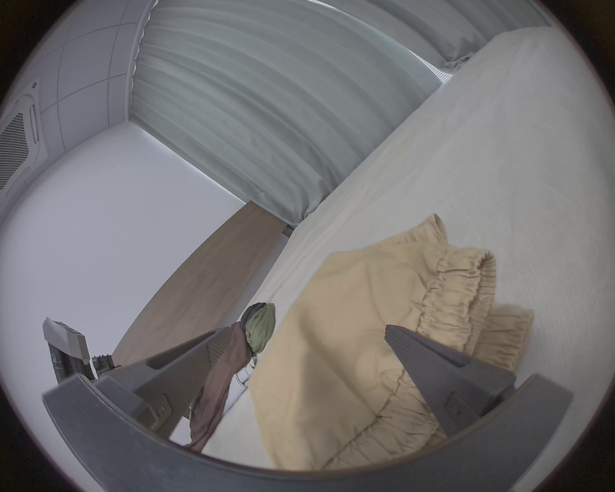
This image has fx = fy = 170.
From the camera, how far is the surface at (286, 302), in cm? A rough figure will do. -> about 42cm
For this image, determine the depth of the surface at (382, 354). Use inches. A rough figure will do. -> about 4in
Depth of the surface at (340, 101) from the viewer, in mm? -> about 709mm
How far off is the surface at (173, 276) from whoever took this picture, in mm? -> about 802mm
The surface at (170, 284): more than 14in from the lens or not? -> yes
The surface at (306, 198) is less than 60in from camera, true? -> yes
